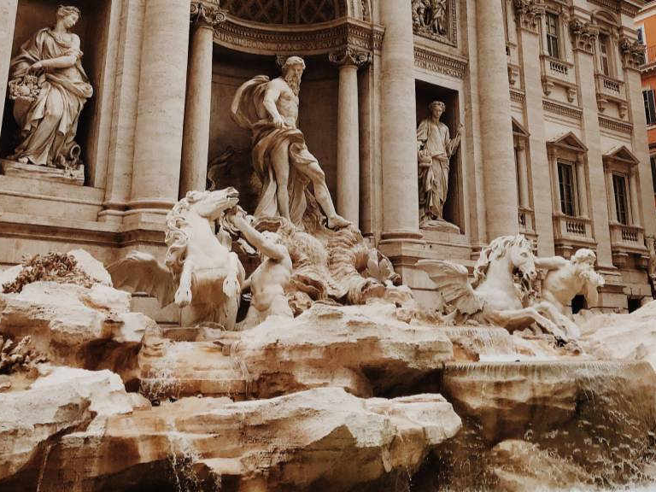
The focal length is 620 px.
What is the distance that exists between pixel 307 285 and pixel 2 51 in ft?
18.6

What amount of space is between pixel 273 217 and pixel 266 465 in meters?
7.02

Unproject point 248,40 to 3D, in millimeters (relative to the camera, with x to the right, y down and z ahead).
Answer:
(-1698, -4404, 13378)

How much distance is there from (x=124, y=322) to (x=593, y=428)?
4.78 meters

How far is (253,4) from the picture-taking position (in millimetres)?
13678

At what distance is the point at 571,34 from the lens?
18.5 metres

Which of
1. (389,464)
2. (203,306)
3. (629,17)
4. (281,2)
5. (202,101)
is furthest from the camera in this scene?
(629,17)

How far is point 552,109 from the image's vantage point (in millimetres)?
17419

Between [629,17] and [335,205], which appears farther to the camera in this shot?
[629,17]

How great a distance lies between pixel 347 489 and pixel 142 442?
4.66 ft

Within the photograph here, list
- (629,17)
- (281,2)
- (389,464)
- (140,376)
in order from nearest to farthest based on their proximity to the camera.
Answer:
(389,464) < (140,376) < (281,2) < (629,17)

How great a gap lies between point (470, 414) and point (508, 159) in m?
9.73

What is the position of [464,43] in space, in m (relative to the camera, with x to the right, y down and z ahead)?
(3.42, -5.09, 15.27)

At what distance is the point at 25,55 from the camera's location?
32.9 feet

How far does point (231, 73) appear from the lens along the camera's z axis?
13814 mm

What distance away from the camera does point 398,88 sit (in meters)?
13.2

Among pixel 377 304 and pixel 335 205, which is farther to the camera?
pixel 335 205

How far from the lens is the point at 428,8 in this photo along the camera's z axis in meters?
15.2

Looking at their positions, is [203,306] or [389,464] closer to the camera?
[389,464]

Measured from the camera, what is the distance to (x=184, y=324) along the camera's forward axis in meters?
7.68

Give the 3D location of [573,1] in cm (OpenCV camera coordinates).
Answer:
(761, -759, 1865)

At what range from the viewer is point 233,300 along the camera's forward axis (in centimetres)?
774

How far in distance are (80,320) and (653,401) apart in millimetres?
6160
